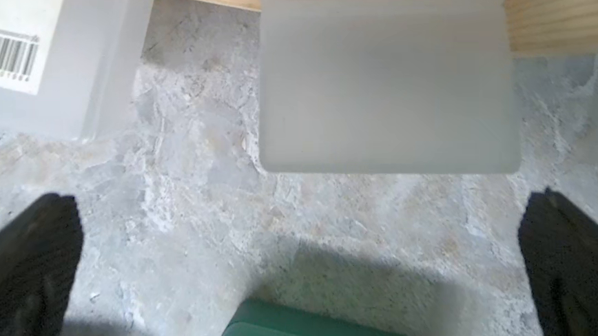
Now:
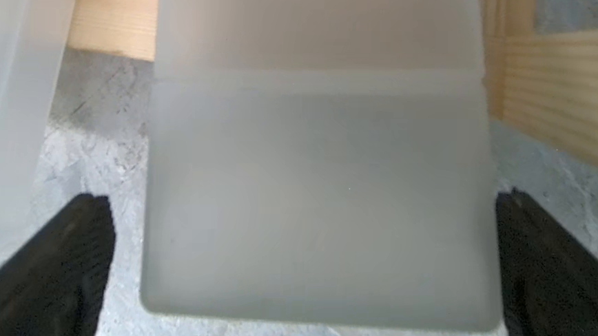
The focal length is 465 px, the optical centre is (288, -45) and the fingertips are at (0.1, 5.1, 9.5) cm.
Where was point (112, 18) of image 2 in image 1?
out of view
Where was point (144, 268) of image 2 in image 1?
[262, 140]
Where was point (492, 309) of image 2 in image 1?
[514, 158]
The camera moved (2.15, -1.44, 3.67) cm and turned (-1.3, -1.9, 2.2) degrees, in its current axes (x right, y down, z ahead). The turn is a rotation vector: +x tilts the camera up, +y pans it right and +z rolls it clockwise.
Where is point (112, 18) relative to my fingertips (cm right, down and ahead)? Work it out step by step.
Same point in image 1: out of view, so can't triangulate
Depth ~ 13.1 cm
Right of the camera = (x - centre x) * depth / focal length = (112 - 288) * 13.1 / 465 = -5.0 cm
Down from the camera = (y - centre y) * depth / focal length = (18 - (-45)) * 13.1 / 465 = 1.8 cm
Offset = (right, down, depth) - fingertips = (-5.0, 1.8, 13.1) - (0.1, 5.1, 9.5) = (-5.1, -3.3, 3.6) cm
Between the fingers? no
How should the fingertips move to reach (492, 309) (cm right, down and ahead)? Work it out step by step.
Same point in image 1: (514, 158)
Lens distortion: small
With the camera's turn undone = (514, 158) rotated by (1.3, 1.9, -2.2) degrees = (539, 140)
Disparity in y = 140 - 309 = -169 px
Pixels from centre = 140 - (-45) = 185 px
Depth = (focal length * move down - pixels from centre * move ahead) / disparity = (465 * (-1.44) - 185 * 3.67) / (-169) = (-669.6 - 678.95) / (-169) = -1348.55 / (-169) = 8.0 cm
Right of the camera ~ 3.5 cm
Down from the camera ~ 5.7 cm
Offset = (right, down, depth) - fingertips = (3.5, 5.7, 8.0) - (0.1, 5.1, 9.5) = (3.4, 0.6, -1.5) cm
Between the fingers? maybe
